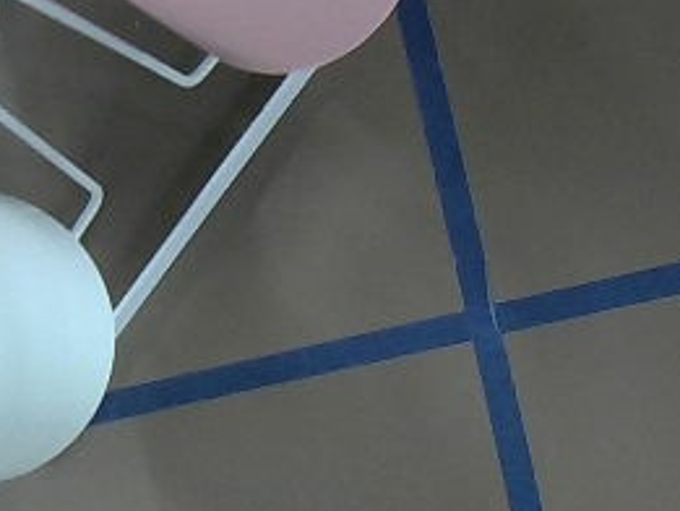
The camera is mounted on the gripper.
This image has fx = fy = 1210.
the spot at <592, 22> depth from viewpoint = 36.5 centimeters.
farther from viewpoint the spot at <254, 95> vs the spot at <290, 22> = The spot at <254, 95>.
the spot at <209, 428> range from camera = 36.7 centimeters.
distance camera to the spot at <592, 371> = 35.5 centimeters.
the spot at <261, 374> distance to camera = 36.7 centimeters.
the spot at <162, 129> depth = 37.7 centimeters.
